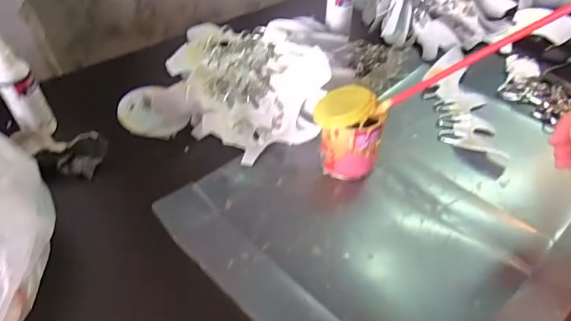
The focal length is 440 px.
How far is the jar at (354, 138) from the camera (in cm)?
49.0
